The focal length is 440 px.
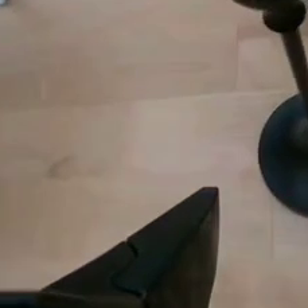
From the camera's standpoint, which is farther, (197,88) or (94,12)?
(94,12)

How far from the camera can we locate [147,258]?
0.237 ft

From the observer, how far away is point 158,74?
0.281 m

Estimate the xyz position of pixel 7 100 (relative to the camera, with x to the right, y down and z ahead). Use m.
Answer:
(-0.095, -0.037, 0.322)

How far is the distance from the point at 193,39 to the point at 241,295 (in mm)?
156

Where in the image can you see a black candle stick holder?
(297, 59)

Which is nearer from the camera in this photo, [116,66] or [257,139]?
[257,139]

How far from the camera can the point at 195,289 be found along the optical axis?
0.085 m

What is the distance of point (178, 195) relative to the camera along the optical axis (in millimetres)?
249

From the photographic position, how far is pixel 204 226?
0.289ft

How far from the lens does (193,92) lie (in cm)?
26.6

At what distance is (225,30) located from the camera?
27.1cm

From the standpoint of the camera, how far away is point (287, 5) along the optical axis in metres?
0.094

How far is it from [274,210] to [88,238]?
0.350ft

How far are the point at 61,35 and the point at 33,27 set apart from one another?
2.6 cm

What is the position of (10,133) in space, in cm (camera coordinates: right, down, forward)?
(-9.0, -1.4, 31.1)

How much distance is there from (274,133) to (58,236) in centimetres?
13.6

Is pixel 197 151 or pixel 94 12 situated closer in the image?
pixel 197 151
